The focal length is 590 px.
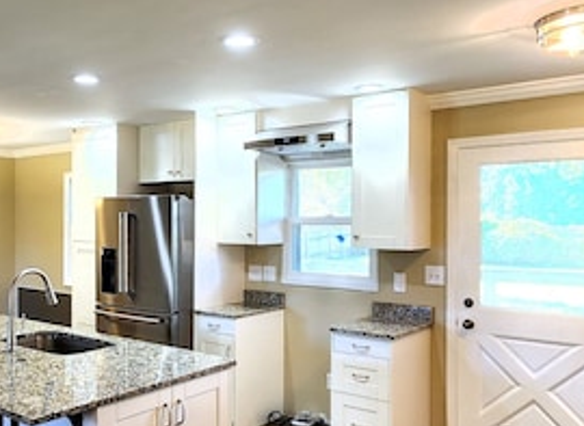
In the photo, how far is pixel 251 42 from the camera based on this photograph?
8.77 feet

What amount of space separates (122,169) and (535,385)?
3303 mm

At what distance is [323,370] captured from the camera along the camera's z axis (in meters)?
4.33

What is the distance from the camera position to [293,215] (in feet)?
14.8

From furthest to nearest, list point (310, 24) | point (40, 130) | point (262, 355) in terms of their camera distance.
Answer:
point (40, 130) → point (262, 355) → point (310, 24)

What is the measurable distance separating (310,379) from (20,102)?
9.42 ft

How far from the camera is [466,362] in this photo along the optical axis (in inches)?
151

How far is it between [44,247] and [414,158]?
4.48 metres

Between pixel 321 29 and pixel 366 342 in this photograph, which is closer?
pixel 321 29

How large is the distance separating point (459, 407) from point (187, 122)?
2797 mm

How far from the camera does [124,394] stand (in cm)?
210

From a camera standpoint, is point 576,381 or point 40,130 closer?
point 576,381

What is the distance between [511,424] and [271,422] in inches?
64.8

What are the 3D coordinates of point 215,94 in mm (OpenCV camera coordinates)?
(-516, -758, 3730)

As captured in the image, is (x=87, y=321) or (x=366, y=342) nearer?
(x=366, y=342)

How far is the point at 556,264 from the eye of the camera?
141 inches

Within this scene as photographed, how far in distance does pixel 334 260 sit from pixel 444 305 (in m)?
0.84

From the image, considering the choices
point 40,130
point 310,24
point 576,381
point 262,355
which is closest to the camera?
point 310,24

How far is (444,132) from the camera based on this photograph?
3936 millimetres

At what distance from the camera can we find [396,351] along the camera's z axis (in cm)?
357

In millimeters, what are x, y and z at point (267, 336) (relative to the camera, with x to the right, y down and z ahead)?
(-215, 919, 4346)

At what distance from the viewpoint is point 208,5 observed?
86.9 inches

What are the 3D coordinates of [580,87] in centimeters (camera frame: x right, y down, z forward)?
(158, -70, 353)
